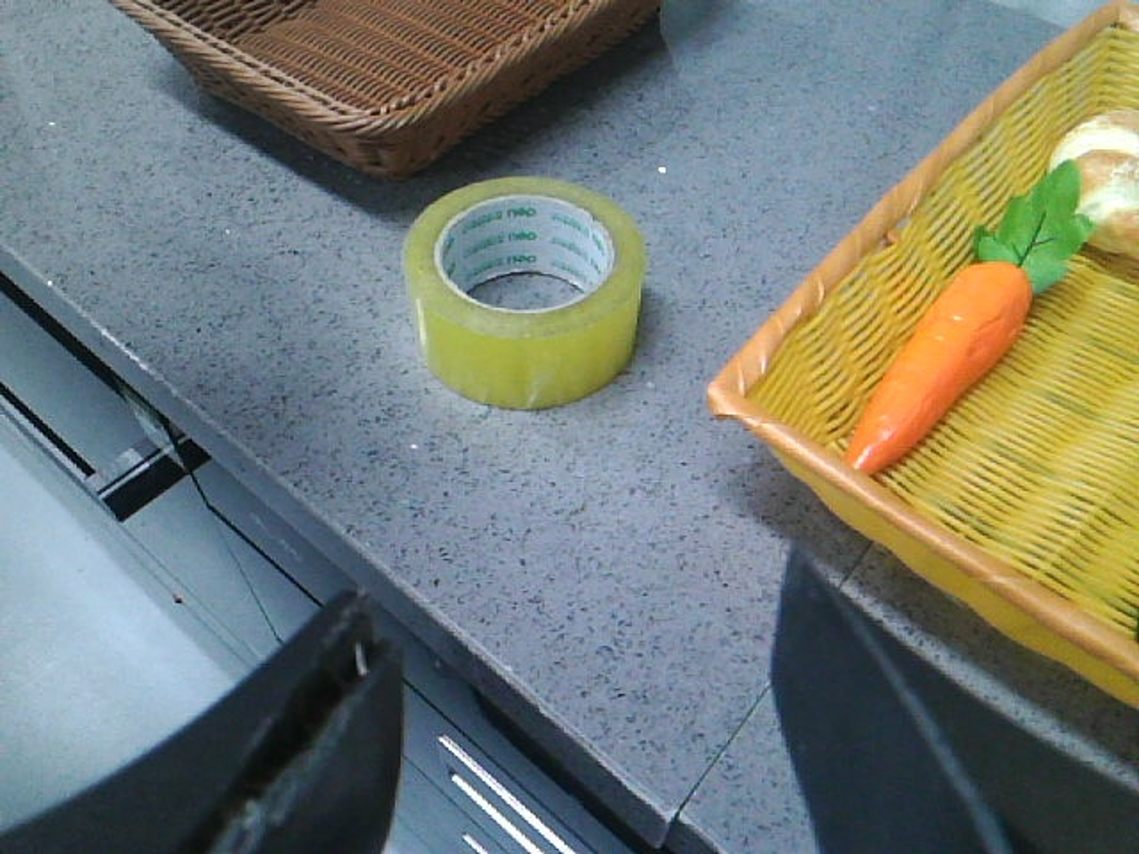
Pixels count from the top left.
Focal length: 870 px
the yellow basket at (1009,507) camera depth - 365 mm.
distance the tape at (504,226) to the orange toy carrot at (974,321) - 221 mm.
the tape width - 100 mm.
